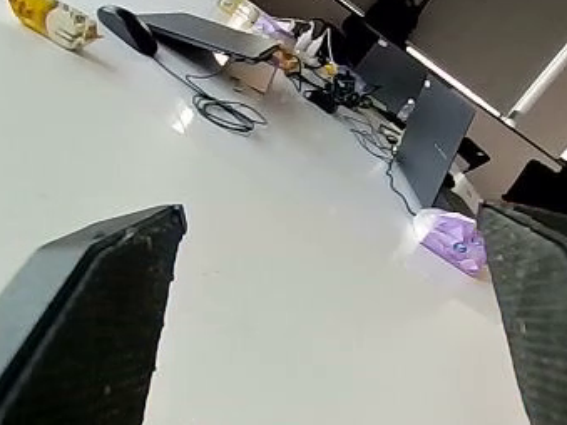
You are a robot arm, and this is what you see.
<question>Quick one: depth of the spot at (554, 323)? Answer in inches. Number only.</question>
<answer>2.8</answer>
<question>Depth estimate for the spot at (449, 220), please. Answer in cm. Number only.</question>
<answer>86.4</answer>
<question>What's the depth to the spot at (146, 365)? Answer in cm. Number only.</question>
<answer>8.5</answer>
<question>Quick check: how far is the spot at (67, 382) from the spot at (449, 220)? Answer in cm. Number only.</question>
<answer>86.0</answer>
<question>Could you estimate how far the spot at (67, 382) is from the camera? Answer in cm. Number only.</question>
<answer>6.3</answer>
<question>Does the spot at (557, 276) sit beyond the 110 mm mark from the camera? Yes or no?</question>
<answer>No.</answer>
